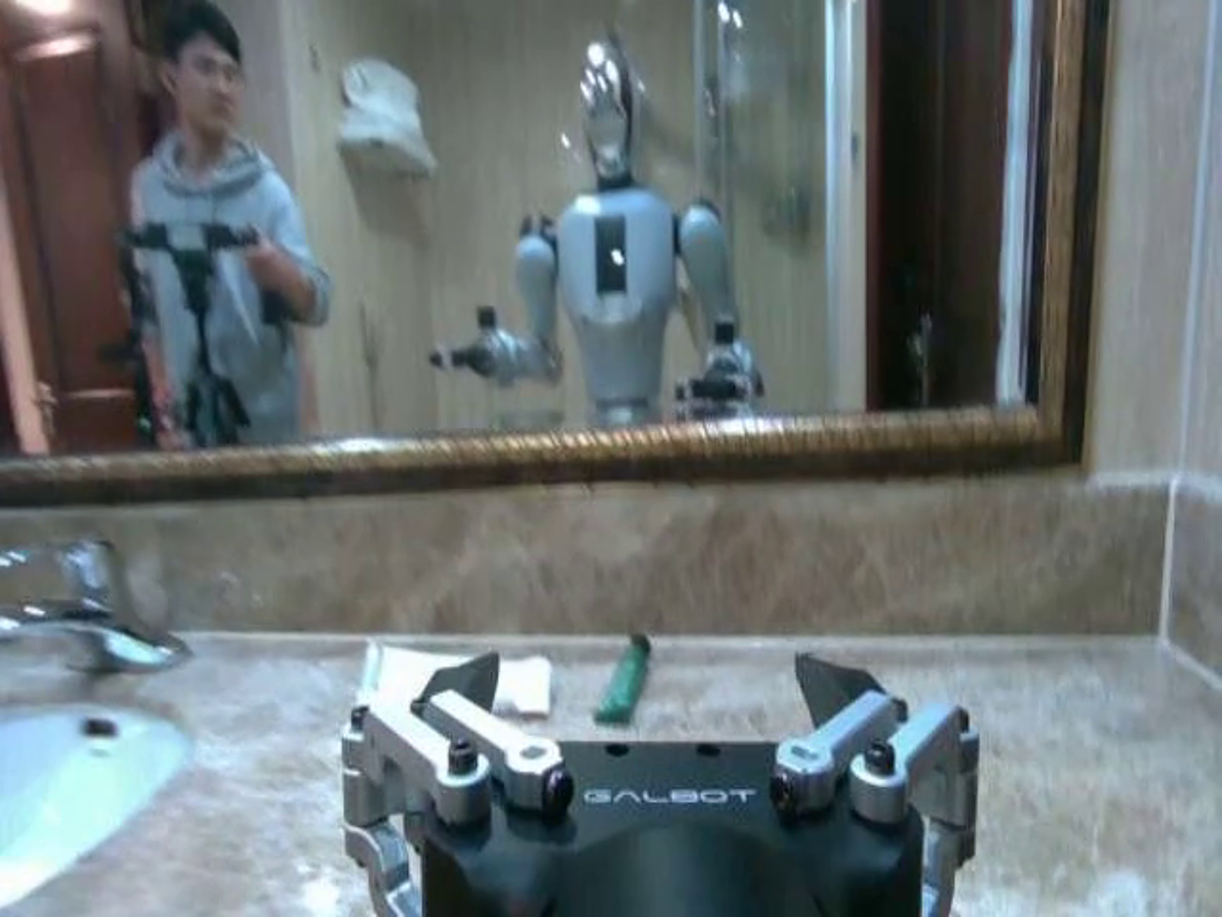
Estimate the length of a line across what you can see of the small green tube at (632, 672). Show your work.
Physical size ≈ 9.0 cm
Edge pixels: (609, 725), (647, 641)
Apparent size = √((647 - 609)² + (725 - 641)²) = 92 px
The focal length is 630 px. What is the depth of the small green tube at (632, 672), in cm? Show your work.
Depth = focal length × physical size / apparent size = 630 × 9.0 / 92 = 61.6 cm
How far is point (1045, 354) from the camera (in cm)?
57.8
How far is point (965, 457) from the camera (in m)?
0.61
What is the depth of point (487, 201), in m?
2.80
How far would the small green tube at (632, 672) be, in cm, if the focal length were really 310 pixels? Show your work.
Depth = focal length × physical size / apparent size = 310 × 9.0 / 92 = 30.3 cm
